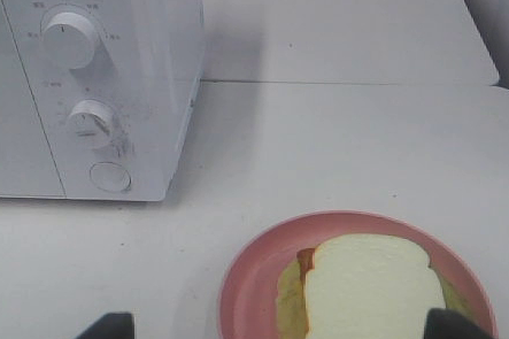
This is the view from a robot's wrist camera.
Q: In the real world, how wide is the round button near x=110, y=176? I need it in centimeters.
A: Something like 3.5 centimetres.
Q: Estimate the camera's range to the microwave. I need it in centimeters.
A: Roughly 42.2 centimetres from the viewpoint.
